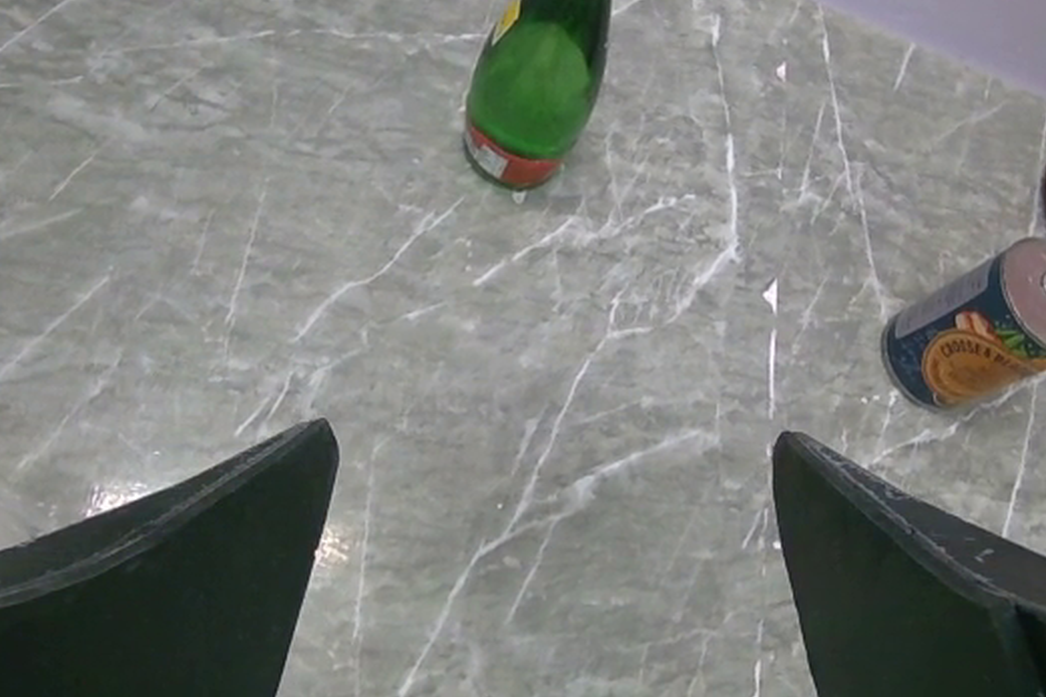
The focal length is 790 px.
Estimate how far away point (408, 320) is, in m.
0.429
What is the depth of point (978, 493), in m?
0.514
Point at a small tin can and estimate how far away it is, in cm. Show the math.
Pixel: (1018, 316)
Opposite edges: (961, 277), (1022, 379)
Apparent size = sqrt((1022 - 961)**2 + (379 - 277)**2) = 119 px
Actual size ~ 6.9 cm
Distance from the camera = focal length * actual size / apparent size = 790 * 6.9 / 119 = 45.8 cm
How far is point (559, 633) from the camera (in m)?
0.396
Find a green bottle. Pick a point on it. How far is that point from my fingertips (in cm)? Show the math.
Where the fingertips would meet: at (550, 446), depth ~ 14.9 cm
Green bottle: at (537, 77), depth ~ 39.8 cm
Forward = object depth - fingertip depth = 39.8 - 14.9 = 24.9 cm
Right of the fingertips ~ -1.7 cm
Down from the fingertips ~ -15.7 cm
Distance = sqrt(forward**2 + right**2 + down**2) = sqrt(24.9**2 + (-1.7)**2 + (-15.7)**2) = 29.5 cm
